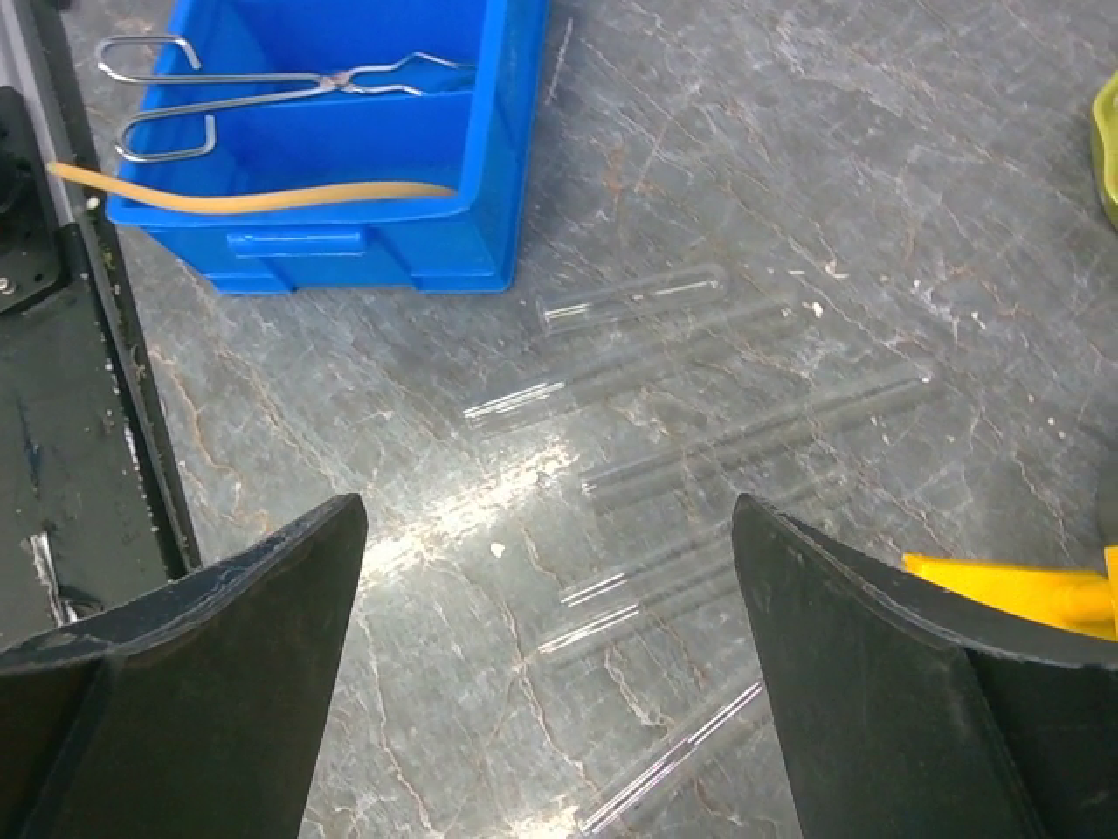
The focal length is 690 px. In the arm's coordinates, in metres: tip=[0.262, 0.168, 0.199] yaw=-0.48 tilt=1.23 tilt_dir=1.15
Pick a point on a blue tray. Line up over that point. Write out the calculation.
Blue tray: at (374, 34)
Going straight down, the gripper lands at: (611, 603)
Error right in the image: about -0.133 m
Error up in the image: about 0.341 m
Image right, in the arm's axes = (cos(yaw), sin(yaw)) = (cos(-0.48), sin(-0.48)) = (0.887, -0.462)
Image up, in the arm's axes = (-sin(yaw), cos(yaw)) = (0.462, 0.887)
Move = error right * image right + error up * image up = -0.133 * (0.887, -0.462) + 0.341 * (0.462, 0.887) = (0.040, 0.364) m
Goal = tip + move = (0.262, 0.168) + (0.040, 0.364) = (0.302, 0.532) m
Length of the move = sqrt(0.040^2 + 0.364^2) = 0.366 m
Lined up before moving (within 0.02 m)? 0.366 >= 0.02, so no
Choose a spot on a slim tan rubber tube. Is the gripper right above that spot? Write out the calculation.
Slim tan rubber tube: at (371, 191)
Going straight down, the gripper lands at: (611, 603)
Error right in the image: about -0.095 m
Error up in the image: about 0.172 m
Image right, in the arm's axes = (cos(yaw), sin(yaw)) = (cos(-0.48), sin(-0.48)) = (0.887, -0.462)
Image up, in the arm's axes = (-sin(yaw), cos(yaw)) = (0.462, 0.887)
Move = error right * image right + error up * image up = -0.095 * (0.887, -0.462) + 0.172 * (0.462, 0.887) = (-0.005, 0.196) m
Goal = tip + move = (0.262, 0.168) + (-0.005, 0.196) = (0.257, 0.364) m
Length of the move = sqrt((-0.005)^2 + 0.196^2) = 0.196 m
Lined up (within 0.02 m)? 0.196 >= 0.02, so no
